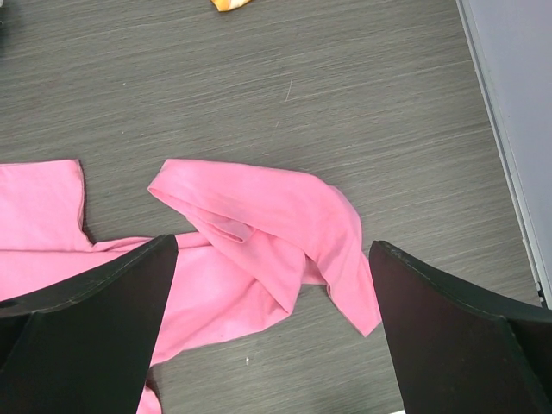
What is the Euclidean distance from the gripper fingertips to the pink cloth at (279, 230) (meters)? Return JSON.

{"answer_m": 0.223}

